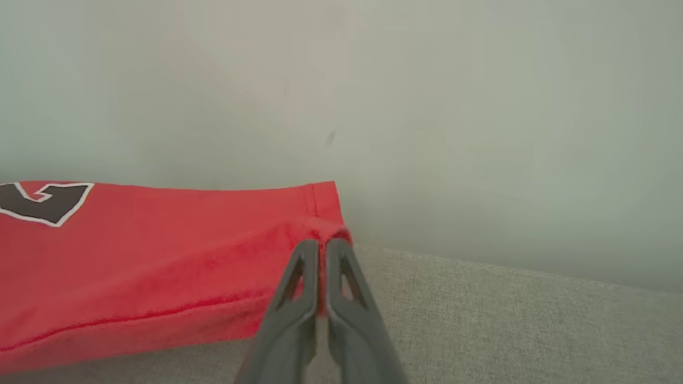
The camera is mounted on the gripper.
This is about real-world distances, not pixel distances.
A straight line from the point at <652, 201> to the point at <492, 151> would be ten centimetres long.
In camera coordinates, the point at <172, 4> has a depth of twenty-five centimetres.
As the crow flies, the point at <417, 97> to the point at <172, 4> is sixteen centimetres.
